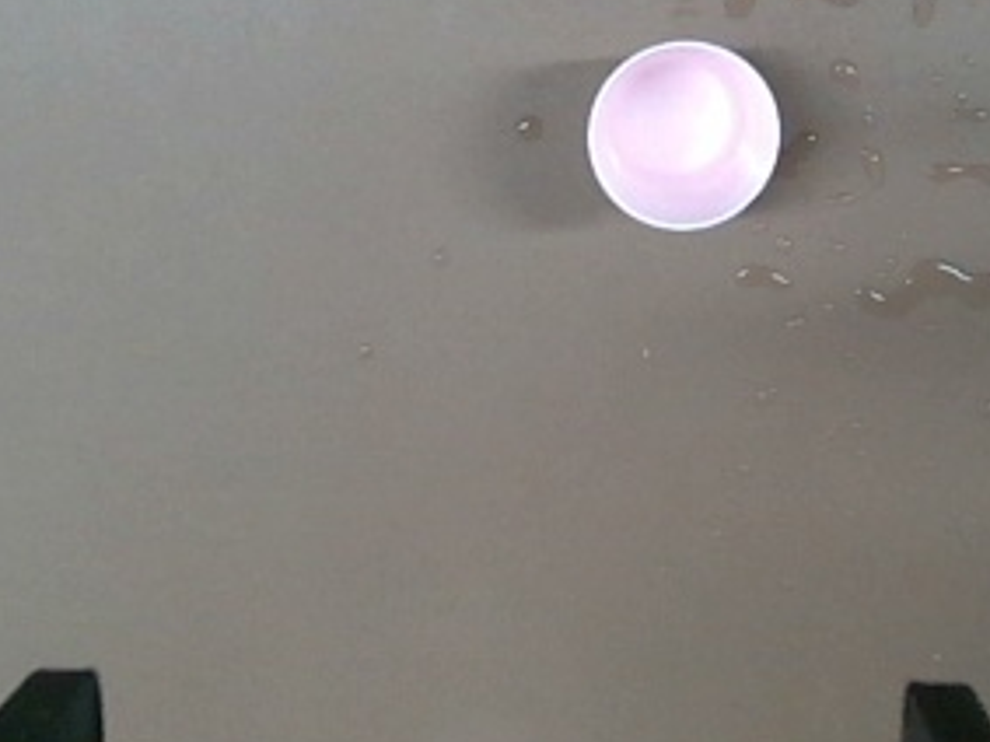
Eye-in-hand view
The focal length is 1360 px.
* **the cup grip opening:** 3.2 in
